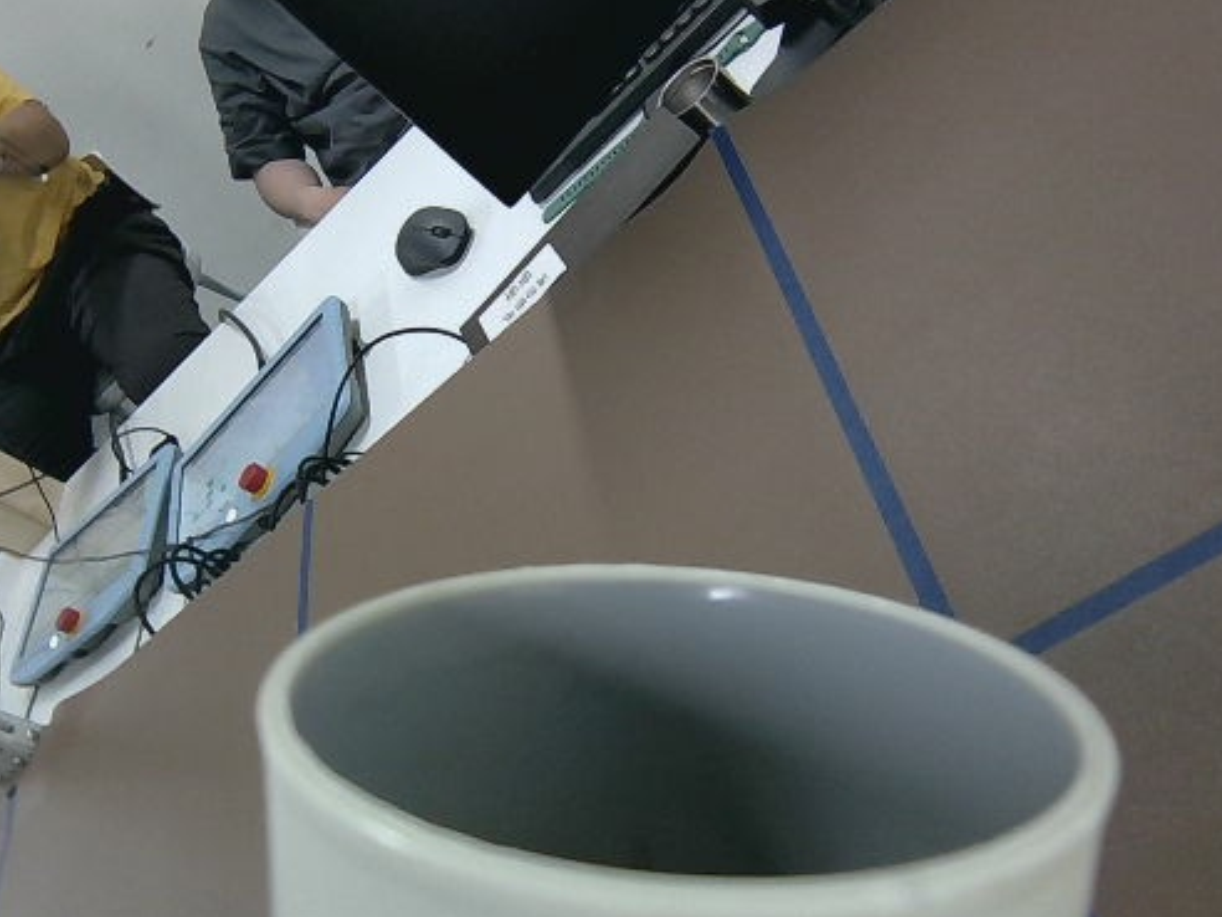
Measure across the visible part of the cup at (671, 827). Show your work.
True span ≈ 7.3 cm
Edges: (271, 827), (1104, 827)
Span in pixels = 1104 - 271 = 833 px
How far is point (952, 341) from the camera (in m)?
0.491
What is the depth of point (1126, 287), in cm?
44.2
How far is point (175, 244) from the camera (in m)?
1.987
